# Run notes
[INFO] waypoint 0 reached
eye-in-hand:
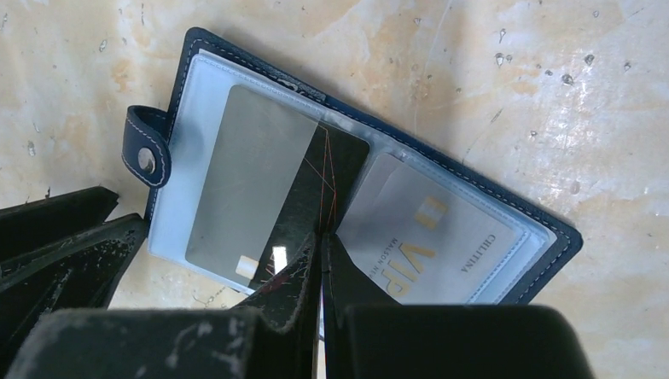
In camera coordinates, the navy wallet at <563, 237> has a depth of 5 inches.
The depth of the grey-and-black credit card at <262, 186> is 6 inches.
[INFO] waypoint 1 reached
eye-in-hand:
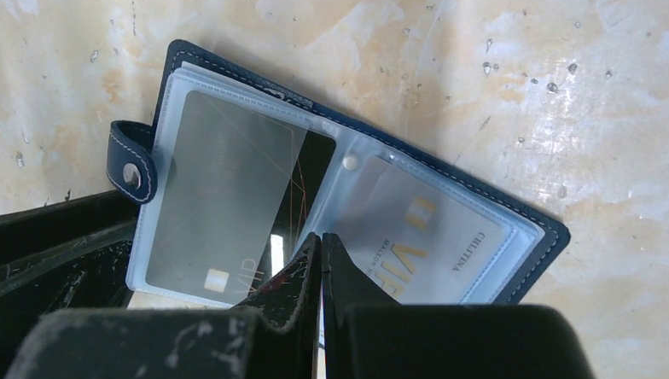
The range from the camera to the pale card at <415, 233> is 5 inches.
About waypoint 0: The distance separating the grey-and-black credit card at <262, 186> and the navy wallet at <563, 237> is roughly 4 inches.
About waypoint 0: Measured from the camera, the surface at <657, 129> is 4 inches away.
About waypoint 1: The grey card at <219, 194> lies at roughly 6 inches from the camera.
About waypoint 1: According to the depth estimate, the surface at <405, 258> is 5 inches from the camera.
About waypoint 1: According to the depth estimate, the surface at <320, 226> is 6 inches from the camera.
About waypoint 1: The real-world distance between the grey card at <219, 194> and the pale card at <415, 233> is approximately 3 inches.
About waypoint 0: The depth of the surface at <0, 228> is 6 inches.
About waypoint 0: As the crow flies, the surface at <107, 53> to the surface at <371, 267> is 6 inches.
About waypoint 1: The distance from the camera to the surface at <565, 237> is 5 inches.
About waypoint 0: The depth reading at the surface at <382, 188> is 5 inches.
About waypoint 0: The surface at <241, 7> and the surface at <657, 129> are 6 inches apart.
